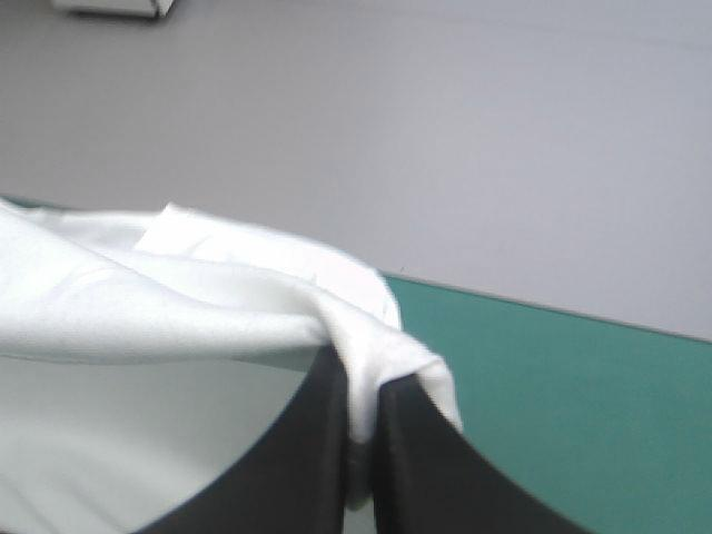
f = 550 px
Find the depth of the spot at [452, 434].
Approximately 8.4 cm.
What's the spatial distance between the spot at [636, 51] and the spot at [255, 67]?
Just about 41.3 cm.
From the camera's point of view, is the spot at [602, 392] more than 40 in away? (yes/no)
No
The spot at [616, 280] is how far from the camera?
Roughly 43.2 cm.
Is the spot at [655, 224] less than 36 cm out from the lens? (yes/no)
No
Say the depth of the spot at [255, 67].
The depth is 60.2 cm.
